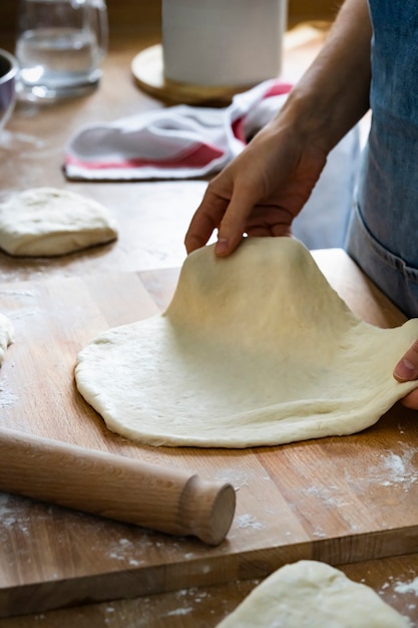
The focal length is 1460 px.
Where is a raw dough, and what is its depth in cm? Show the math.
Pixel: (312, 601)
Edges: (222, 621), (408, 623)
Apparent span = √((408 - 222)² + (623 - 621)²) = 186 px
Real span ≈ 15.2 cm
Depth = focal length × real span / apparent span = 1460 × 15.2 / 186 = 119.3 cm
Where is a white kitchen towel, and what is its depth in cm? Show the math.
Pixel: (172, 139)
Edges: (64, 168), (283, 103)
Apparent span = √((283 - 64)² + (168 - 103)²) = 228 px
Real span ≈ 32.5 cm
Depth = focal length × real span / apparent span = 1460 × 32.5 / 228 = 208.1 cm
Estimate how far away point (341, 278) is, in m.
1.687
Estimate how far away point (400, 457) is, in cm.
137.6
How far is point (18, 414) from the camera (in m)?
1.427
